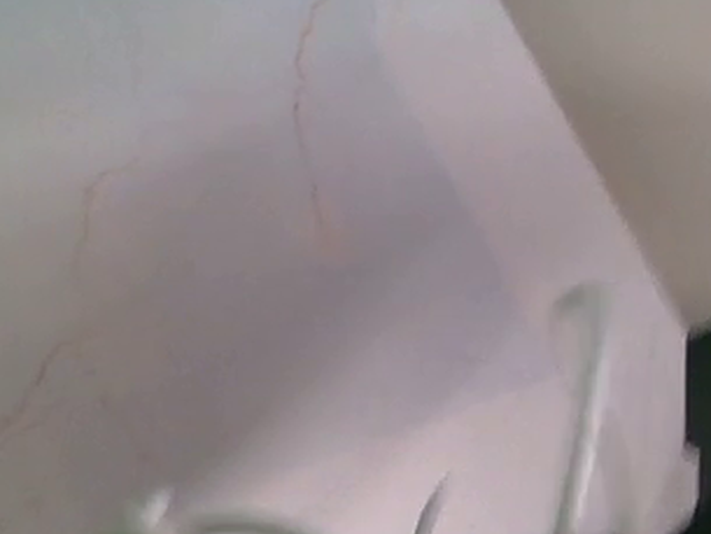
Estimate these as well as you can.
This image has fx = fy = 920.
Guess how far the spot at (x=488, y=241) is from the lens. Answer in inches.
17.1 in

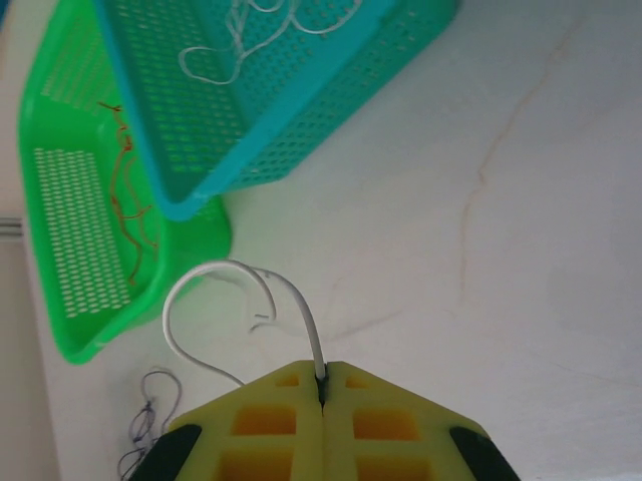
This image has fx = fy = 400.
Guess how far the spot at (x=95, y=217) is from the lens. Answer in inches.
20.6 in

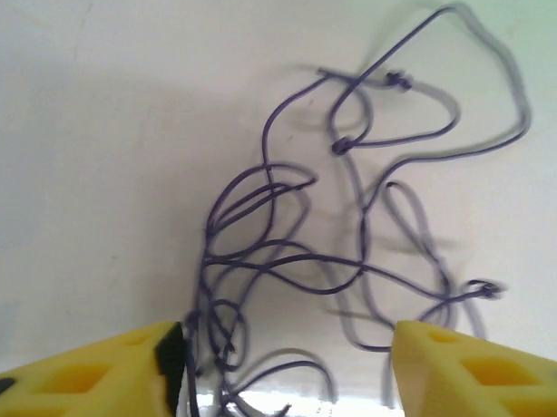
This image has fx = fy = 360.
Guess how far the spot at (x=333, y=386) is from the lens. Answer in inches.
5.4 in

